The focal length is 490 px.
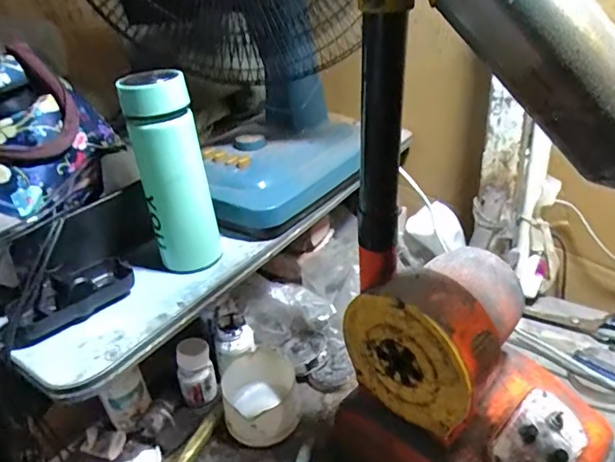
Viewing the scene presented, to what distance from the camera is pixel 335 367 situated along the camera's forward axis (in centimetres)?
63.8

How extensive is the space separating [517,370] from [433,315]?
17.2cm

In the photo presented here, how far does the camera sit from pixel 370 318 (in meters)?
0.441

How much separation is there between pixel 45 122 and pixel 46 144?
0.027 m

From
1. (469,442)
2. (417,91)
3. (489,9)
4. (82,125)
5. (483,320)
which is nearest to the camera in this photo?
(489,9)

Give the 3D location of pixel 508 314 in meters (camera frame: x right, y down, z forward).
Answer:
(0.185, 0.077, 0.451)

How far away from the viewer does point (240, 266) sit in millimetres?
538

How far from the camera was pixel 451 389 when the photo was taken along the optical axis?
395 millimetres

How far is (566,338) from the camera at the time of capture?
664 millimetres

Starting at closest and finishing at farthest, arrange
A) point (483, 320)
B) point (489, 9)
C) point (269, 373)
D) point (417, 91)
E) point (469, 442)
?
point (489, 9) → point (483, 320) → point (469, 442) → point (269, 373) → point (417, 91)

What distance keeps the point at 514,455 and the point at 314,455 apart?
218 mm

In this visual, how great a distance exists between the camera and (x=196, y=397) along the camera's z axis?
1.965ft

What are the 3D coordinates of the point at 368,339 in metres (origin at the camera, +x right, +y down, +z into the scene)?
(0.056, 0.100, 0.453)

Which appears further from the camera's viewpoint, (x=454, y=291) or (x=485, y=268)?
(x=485, y=268)

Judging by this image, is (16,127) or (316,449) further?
(316,449)

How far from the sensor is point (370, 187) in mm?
401

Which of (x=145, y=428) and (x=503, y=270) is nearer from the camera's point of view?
(x=503, y=270)

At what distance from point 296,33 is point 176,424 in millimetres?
489

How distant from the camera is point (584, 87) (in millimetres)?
279

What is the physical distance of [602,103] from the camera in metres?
0.279

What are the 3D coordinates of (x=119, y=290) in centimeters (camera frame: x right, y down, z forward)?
(-18.9, 6.0, 49.3)

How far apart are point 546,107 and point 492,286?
19.8cm

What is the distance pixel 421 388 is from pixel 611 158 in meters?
0.239
